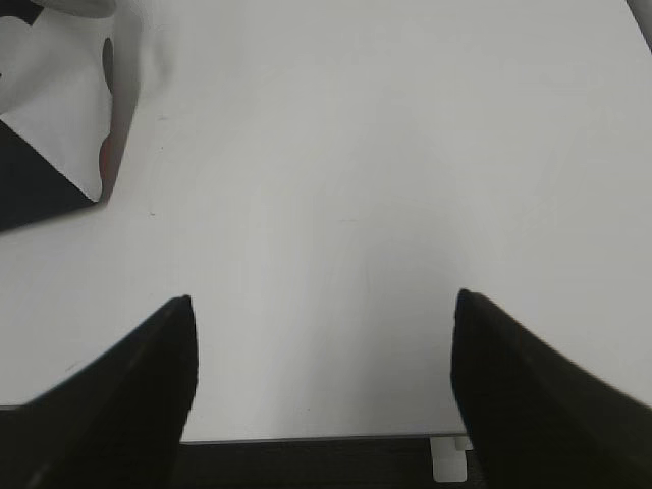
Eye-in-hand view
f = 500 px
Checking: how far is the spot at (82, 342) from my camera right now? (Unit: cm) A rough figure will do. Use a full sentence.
Seen from the camera, the spot at (82, 342) lies at a depth of 35 cm.
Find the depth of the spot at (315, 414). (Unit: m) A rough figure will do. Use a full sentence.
In this image, the depth of the spot at (315, 414) is roughly 0.31 m.
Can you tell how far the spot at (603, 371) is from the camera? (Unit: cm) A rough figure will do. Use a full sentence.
From the viewpoint of this photo, the spot at (603, 371) is 31 cm away.
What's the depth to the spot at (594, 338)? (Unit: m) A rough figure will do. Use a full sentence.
The spot at (594, 338) has a depth from the camera of 0.32 m.
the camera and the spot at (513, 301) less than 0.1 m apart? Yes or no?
No.
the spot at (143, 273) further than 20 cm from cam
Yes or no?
Yes.
